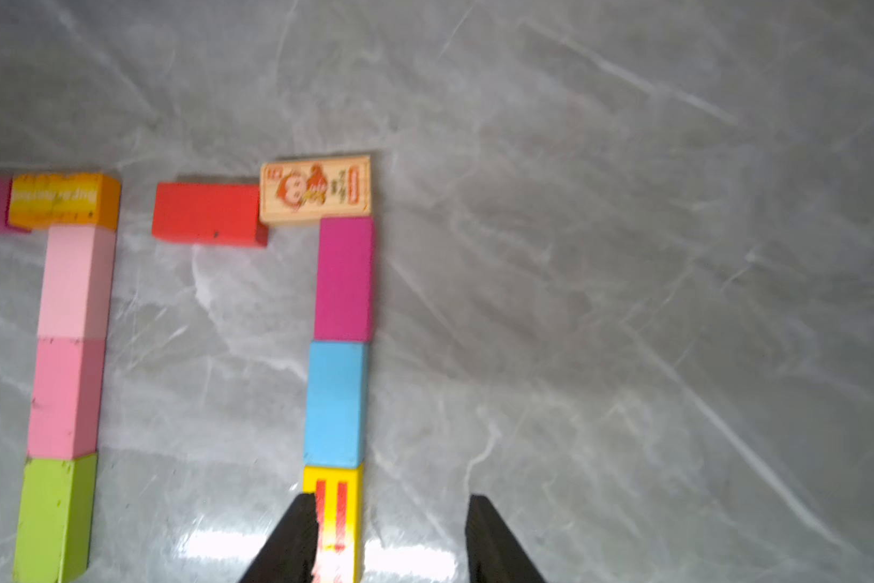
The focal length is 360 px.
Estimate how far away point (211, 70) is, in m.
0.220
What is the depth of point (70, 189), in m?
0.206
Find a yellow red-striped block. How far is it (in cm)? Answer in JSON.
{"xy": [336, 486], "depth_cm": 17.8}
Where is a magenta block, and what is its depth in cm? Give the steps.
Position in the image: (343, 260)
Edge pixels: (317, 278), (372, 279)
Span in the image = sqrt((372 - 317)^2 + (279 - 278)^2) = 55 px
Actual span: about 2.8 cm
Distance = focal length * actual span / span in the image = 360 * 2.8 / 55 = 18.3 cm
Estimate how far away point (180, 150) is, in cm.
21.7
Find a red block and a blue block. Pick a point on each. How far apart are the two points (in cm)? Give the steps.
Red block: at (204, 213), depth: about 19.6 cm
Blue block: at (336, 396), depth: about 18.2 cm
Offset across the image: about 11.6 cm
Depth offset = 19.6 - 18.2 = 1.4 cm
Straight-line distance = sqrt(offset across the image^2 + depth offset^2) = sqrt(11.6^2 + 1.4^2) = 11.7 cm
